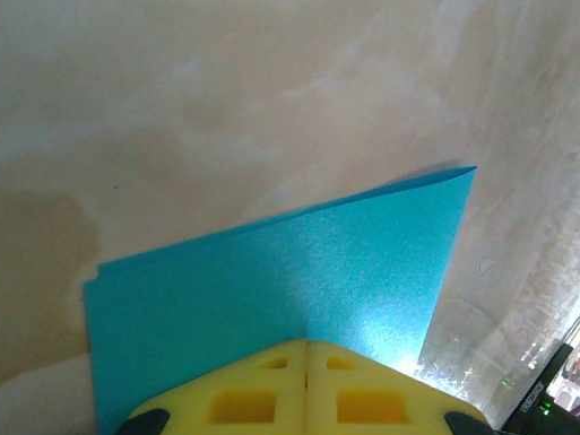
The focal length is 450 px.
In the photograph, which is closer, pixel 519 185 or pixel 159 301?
pixel 159 301

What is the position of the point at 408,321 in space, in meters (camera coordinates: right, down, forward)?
(0.034, 0.030, 0.126)

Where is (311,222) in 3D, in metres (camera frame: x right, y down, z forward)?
(0.004, 0.001, 0.079)

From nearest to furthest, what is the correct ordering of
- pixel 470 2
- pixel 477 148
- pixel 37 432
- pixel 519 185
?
1. pixel 37 432
2. pixel 470 2
3. pixel 477 148
4. pixel 519 185

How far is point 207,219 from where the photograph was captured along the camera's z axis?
0.064 meters

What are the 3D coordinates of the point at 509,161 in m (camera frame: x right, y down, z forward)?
(0.070, -0.018, 0.139)

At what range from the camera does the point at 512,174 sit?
0.477 feet

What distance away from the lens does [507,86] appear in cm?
11.6

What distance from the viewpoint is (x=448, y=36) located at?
8.8 cm

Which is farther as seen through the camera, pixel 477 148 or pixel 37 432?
pixel 477 148

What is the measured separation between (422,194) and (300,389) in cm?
5.4

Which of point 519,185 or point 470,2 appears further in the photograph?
point 519,185

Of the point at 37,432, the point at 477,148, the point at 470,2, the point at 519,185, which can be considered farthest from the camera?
the point at 519,185

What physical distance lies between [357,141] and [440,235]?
51mm

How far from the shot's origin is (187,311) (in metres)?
0.068

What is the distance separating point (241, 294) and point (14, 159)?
40 mm

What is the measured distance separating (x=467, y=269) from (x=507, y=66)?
6.9 cm

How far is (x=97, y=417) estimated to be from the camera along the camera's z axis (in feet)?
0.210

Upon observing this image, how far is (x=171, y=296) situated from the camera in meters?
0.064

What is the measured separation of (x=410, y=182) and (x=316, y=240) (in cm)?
3.1

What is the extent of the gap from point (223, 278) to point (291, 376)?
21 millimetres

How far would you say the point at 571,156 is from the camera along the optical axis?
0.623ft

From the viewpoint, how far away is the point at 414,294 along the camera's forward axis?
0.122 m
